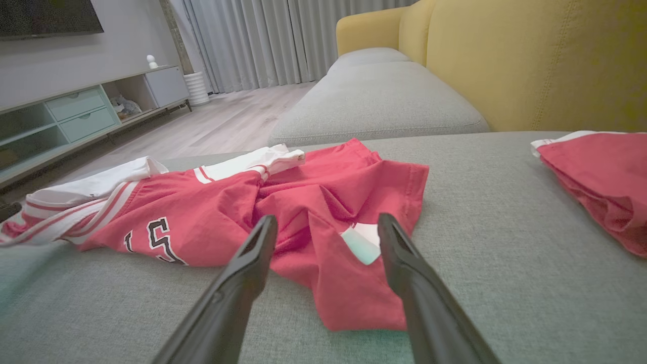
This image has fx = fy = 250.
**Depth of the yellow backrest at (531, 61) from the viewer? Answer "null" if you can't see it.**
about 18.7 in

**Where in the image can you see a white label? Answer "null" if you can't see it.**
(361, 243)

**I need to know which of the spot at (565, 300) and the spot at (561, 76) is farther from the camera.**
the spot at (561, 76)

